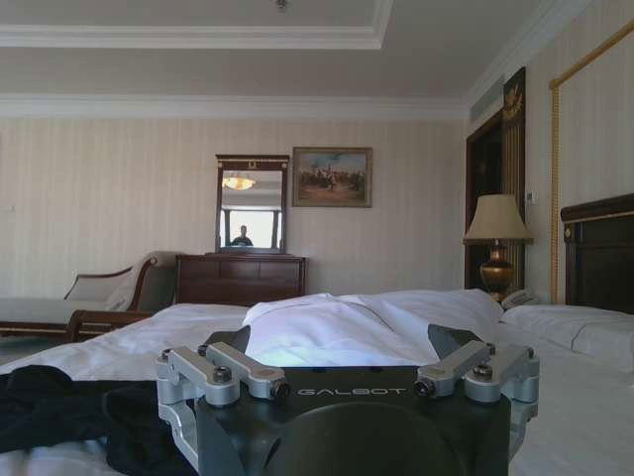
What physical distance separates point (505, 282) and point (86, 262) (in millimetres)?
3849

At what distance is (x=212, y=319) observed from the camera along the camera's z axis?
153.6cm

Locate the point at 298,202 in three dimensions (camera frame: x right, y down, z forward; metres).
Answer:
(-0.199, -0.400, 3.913)

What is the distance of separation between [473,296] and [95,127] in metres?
4.13

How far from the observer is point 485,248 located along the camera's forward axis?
364.3cm

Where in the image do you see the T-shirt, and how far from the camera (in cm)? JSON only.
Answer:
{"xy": [68, 413], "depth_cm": 55.4}

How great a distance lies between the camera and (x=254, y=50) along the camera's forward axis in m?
3.03

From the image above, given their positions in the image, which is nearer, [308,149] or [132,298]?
[132,298]

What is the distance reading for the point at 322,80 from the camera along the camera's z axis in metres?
3.54

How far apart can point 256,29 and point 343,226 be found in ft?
6.19

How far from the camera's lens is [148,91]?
383.4cm

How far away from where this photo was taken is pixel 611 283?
177.6 centimetres

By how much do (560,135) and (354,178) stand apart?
6.385 feet

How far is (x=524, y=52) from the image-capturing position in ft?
8.95

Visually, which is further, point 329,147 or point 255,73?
point 329,147

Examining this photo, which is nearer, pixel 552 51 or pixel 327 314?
pixel 327 314

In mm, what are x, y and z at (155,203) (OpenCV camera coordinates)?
(-1662, -396, 3960)

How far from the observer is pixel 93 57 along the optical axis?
3.16m
